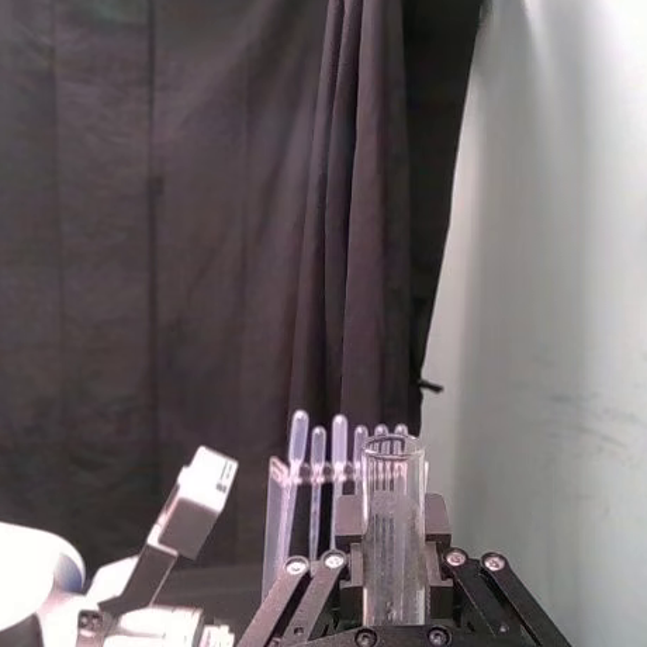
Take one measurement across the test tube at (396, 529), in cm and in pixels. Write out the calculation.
Actual span ≈ 1.6 cm
Opposite edges: (364, 530), (423, 529)
Apparent span = √((423 − 364)² + (530 − 529)²) = 59 px
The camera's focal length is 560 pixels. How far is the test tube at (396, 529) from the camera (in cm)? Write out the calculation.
Distance = focal length × actual span ÷ apparent span = 560 × 1.6 ÷ 59 = 15.2 cm
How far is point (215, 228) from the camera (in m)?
1.17
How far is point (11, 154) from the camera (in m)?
1.07
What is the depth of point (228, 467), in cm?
30.6
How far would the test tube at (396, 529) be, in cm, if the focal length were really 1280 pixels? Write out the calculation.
Distance = focal length × actual span ÷ apparent span = 1280 × 1.6 ÷ 59 = 34.7 cm
